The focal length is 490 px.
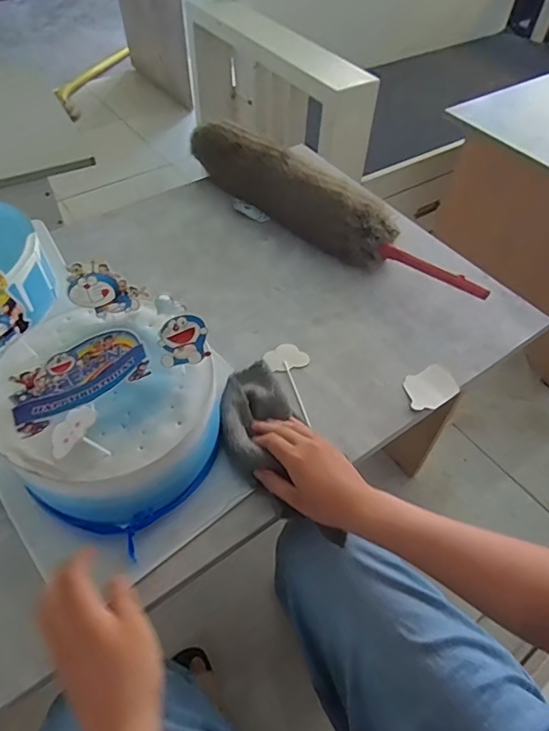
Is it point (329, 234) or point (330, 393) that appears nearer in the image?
point (330, 393)

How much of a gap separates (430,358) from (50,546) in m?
0.460

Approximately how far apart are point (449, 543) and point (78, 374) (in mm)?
326

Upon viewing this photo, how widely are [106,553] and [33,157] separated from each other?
1.241 metres

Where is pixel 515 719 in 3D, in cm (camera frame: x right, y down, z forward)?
(20.5, 30.1, 41.6)

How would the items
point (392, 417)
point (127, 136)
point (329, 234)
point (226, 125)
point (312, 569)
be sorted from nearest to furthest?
point (312, 569) → point (392, 417) → point (329, 234) → point (226, 125) → point (127, 136)

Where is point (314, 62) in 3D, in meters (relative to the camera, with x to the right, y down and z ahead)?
(0.083, -0.634, 1.009)

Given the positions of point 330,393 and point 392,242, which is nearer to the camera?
point 330,393

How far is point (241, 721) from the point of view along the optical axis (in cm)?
77.2

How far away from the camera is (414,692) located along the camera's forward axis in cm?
42.8

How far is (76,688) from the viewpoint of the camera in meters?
0.327

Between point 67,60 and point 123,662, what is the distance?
2.731 meters

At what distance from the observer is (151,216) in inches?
29.39

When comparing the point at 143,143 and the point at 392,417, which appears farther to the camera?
the point at 143,143

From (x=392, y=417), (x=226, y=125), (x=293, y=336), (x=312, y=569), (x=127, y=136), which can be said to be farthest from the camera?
(x=127, y=136)

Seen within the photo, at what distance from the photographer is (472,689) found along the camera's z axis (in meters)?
0.423

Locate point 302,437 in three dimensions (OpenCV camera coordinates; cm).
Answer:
(2.8, 7.1, 48.0)

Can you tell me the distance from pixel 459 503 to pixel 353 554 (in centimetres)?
60.0

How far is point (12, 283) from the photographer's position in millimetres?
554

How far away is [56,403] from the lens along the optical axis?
1.247 ft

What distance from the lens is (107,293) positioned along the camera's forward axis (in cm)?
46.0

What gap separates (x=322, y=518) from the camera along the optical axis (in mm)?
446

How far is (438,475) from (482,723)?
639 mm
